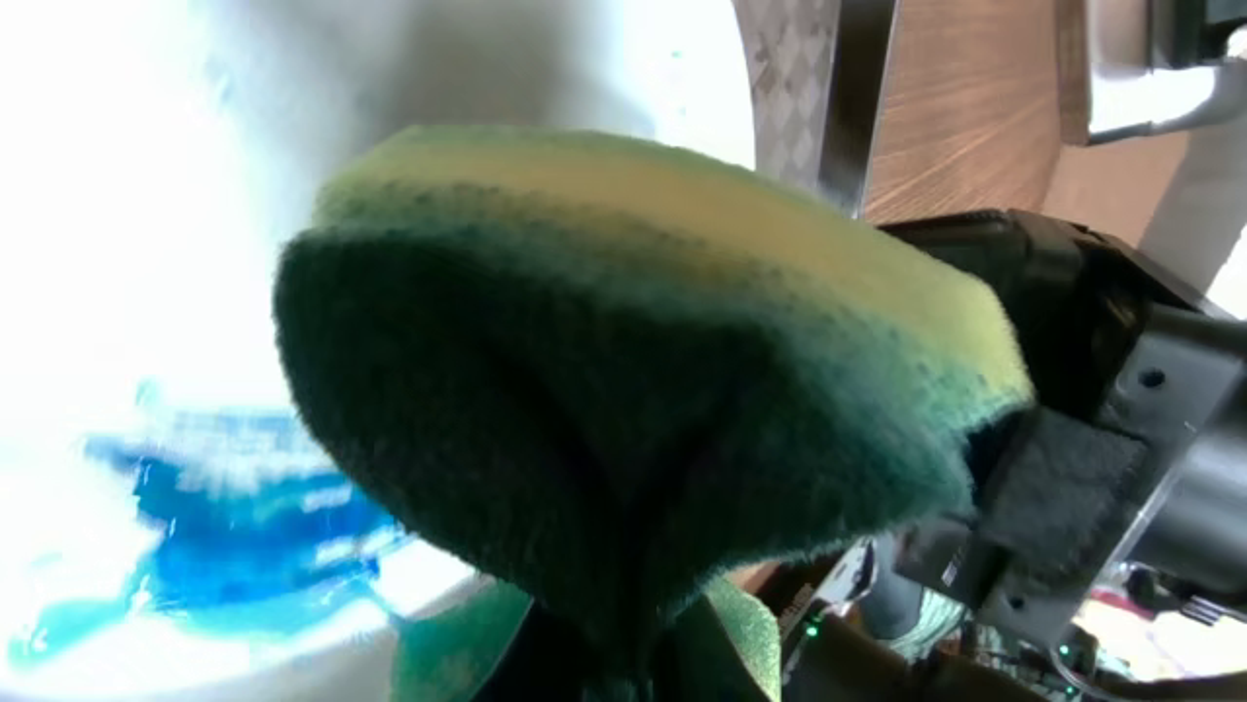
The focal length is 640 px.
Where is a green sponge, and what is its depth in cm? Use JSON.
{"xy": [651, 381], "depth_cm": 5.7}
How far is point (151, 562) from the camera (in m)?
0.11
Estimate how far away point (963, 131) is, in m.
0.35
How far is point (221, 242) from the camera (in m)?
0.10
